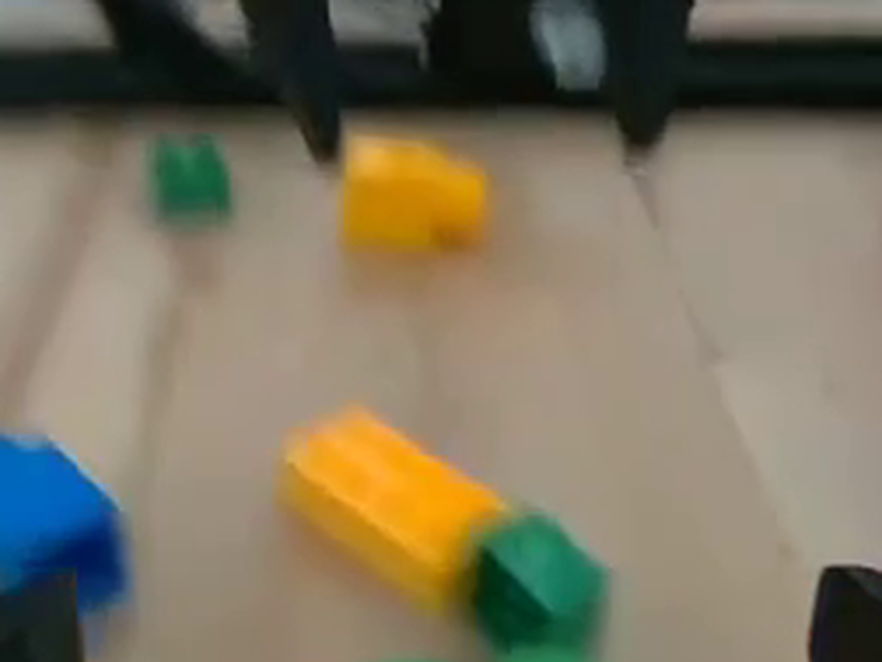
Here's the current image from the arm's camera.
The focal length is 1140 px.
**Question:** If the yellow brick at [372, 488] is towed to the left on screen, is it being pulled toward the green brick at [533, 586]?
**Answer:** No.

**Question:** Would a person facing the camera see the yellow brick at [372, 488] to the left of the green brick at [533, 586]?
**Answer:** No.

